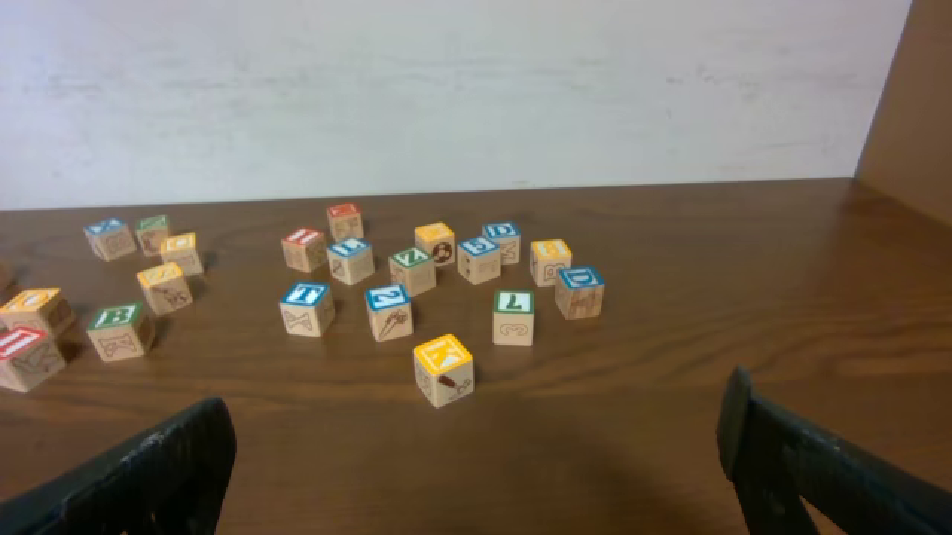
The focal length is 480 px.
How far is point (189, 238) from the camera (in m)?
0.452
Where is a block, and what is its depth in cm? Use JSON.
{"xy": [441, 357], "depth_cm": 30.8}
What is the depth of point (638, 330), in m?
0.378
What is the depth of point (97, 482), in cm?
6.3
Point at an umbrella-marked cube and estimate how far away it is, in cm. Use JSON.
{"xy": [31, 358], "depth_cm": 32.9}
